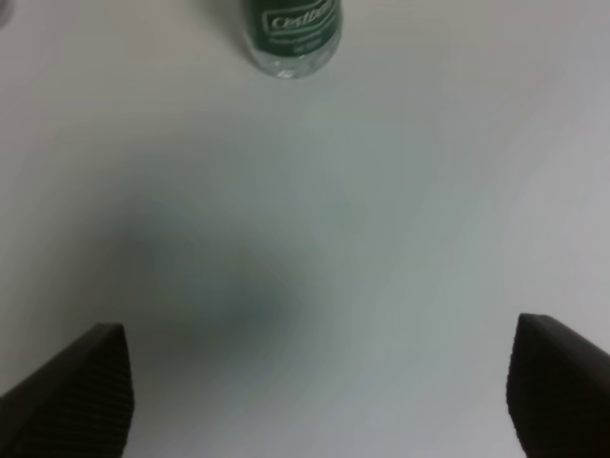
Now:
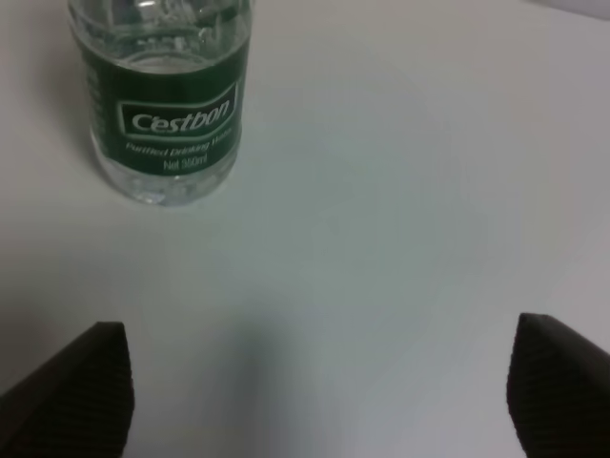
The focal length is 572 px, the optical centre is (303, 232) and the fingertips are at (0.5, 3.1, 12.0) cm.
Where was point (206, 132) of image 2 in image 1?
[318, 21]
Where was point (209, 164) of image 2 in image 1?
[323, 43]
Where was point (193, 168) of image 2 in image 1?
[312, 48]
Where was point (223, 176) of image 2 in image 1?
[333, 50]
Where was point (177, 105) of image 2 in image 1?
[299, 8]
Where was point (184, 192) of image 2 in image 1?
[308, 66]
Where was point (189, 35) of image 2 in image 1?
out of view
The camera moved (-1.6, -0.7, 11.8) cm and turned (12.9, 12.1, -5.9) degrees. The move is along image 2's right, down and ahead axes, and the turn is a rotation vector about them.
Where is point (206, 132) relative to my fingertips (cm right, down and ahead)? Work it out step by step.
Match in image 1: (318, 21)
Lens distortion: small, but the point shifts too little to triangulate reliably
Estimated depth ≈ 20.9 cm
Right of the camera = (x - centre x) · depth / focal length = (206 - 303) · 20.9 / 572 = -3.5 cm
Down from the camera = (y - centre y) · depth / focal length = (132 - 232) · 20.9 / 572 = -3.7 cm
From the fingertips = (right, down, depth) - fingertips = (-3.5, -3.7, 20.9) - (0.5, 3.1, 12.0) = (-4.0, -6.8, 8.9) cm
Would the fingertips close on that exact spot? no
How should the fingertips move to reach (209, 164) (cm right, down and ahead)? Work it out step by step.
Match in image 1: (323, 43)
Lens distortion: small, but the point shifts too little to triangulate reliably
Estimated depth ≈ 22.8 cm
Right of the camera = (x - centre x) · depth / focal length = (209 - 303) · 22.8 / 572 = -3.7 cm
Down from the camera = (y - centre y) · depth / focal length = (164 - 232) · 22.8 / 572 = -2.7 cm
From the fingertips = (right, down, depth) - fingertips = (-3.7, -2.7, 22.8) - (0.5, 3.1, 12.0) = (-4.2, -5.8, 10.8) cm
Would the fingertips close on that exact spot? no
